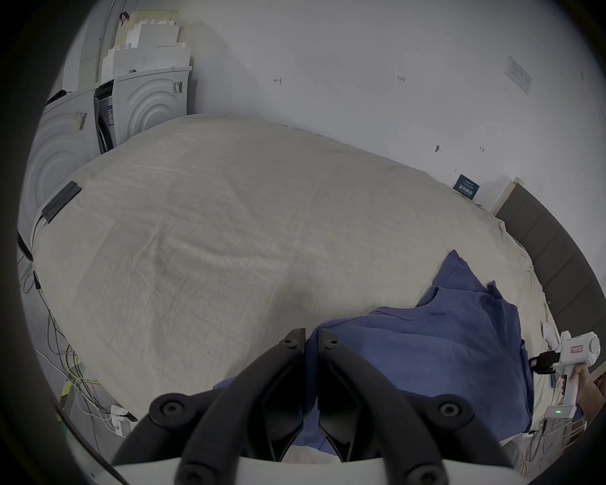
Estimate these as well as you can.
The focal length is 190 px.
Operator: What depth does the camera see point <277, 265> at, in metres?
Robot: ~0.282 m
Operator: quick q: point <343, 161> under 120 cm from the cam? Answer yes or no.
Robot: Yes
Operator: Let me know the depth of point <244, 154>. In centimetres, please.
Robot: ~53.1 cm
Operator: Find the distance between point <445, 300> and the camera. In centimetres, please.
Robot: ~27.9 cm
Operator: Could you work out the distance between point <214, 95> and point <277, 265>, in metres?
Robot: ~1.354 m
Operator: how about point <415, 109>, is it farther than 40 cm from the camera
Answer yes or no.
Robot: Yes
